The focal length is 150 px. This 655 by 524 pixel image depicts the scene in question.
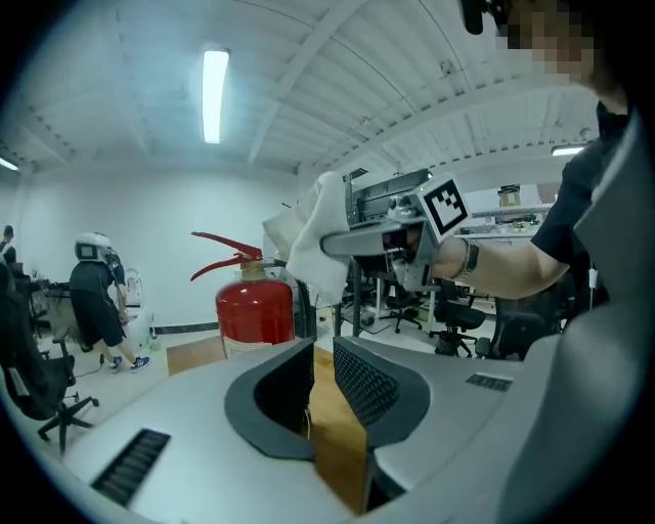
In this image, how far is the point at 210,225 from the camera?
199.8cm

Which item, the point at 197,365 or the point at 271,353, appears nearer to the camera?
the point at 271,353

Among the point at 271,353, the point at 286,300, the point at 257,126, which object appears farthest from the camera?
the point at 257,126

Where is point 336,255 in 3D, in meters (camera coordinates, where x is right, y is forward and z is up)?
(0.017, 0.195, 0.002)

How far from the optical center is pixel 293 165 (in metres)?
2.763

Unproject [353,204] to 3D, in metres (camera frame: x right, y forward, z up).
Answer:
(0.238, 1.132, 0.401)

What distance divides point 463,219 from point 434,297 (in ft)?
7.327

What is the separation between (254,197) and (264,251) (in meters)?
0.936

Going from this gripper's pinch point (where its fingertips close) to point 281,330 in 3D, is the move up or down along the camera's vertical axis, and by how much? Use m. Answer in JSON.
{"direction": "down", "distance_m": 0.055}

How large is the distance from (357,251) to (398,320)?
2428 mm

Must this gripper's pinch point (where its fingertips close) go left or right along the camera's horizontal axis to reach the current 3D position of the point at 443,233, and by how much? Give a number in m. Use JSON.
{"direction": "right", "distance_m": 0.132}

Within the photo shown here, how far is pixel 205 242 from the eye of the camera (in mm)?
1963

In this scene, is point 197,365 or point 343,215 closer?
point 343,215

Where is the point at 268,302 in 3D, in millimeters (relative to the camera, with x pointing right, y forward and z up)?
(-73, 200, -63)

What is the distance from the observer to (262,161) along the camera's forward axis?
2.428 metres

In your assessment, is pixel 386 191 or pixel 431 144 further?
pixel 431 144

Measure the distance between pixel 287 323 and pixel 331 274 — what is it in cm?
10.5

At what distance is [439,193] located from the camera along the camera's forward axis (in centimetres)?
14.3

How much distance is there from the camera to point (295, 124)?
1710 mm

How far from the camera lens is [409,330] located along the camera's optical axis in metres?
1.999

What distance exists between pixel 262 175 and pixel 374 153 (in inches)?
77.39

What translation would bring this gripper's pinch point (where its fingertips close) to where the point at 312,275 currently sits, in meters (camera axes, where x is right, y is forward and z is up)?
(-0.020, 0.082, 0.029)

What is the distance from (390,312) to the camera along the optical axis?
2.529 metres

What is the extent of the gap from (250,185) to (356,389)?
2.862 metres

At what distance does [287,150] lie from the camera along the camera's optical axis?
7.612 feet

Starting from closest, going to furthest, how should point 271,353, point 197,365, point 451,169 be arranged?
point 271,353 → point 197,365 → point 451,169

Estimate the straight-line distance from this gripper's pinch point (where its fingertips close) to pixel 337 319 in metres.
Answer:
1.211
